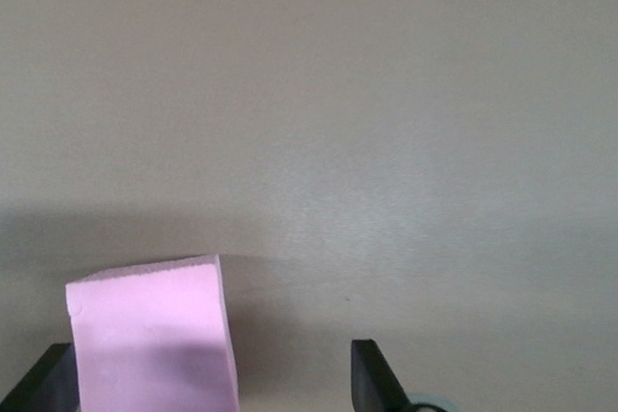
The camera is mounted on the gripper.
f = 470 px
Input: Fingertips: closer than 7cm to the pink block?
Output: Yes.
